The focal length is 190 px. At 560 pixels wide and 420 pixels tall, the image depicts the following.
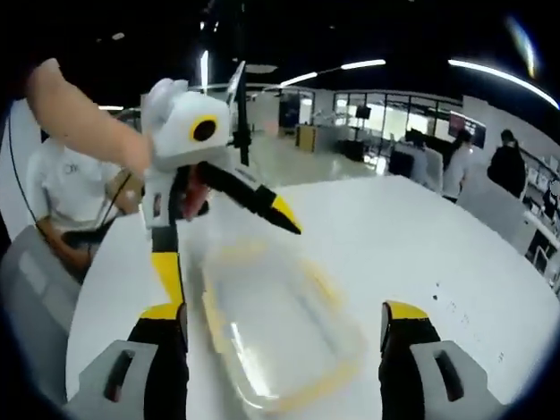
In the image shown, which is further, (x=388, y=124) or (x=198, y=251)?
(x=388, y=124)

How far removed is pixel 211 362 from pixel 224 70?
590.7cm

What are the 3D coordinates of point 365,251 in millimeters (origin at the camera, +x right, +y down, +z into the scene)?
(159, 77, 323)

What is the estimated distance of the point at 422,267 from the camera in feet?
0.893

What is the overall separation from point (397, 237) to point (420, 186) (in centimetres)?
54.9

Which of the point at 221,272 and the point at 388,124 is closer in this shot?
the point at 221,272

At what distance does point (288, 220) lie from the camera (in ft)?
0.699

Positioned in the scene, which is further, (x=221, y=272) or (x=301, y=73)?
(x=301, y=73)

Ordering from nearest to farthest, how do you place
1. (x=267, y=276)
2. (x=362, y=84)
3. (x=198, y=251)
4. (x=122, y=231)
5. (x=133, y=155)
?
(x=133, y=155)
(x=267, y=276)
(x=198, y=251)
(x=122, y=231)
(x=362, y=84)

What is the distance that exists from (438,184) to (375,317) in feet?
6.243

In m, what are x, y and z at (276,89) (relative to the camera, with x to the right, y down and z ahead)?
(-0.101, -3.638, 4.906)

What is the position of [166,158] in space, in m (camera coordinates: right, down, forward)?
(-0.100, -0.046, 0.143)

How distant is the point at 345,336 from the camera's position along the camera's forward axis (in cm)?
18.1

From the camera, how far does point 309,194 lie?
0.550 metres

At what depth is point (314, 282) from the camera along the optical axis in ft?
0.863

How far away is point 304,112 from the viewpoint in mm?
5167

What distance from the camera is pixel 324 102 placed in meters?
4.968

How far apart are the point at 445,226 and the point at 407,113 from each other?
17.525 feet

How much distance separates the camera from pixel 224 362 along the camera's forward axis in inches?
5.91

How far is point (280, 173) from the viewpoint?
3.220 meters

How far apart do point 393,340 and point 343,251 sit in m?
0.276

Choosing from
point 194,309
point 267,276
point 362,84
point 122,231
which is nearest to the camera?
point 194,309

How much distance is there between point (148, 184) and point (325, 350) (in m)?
0.252
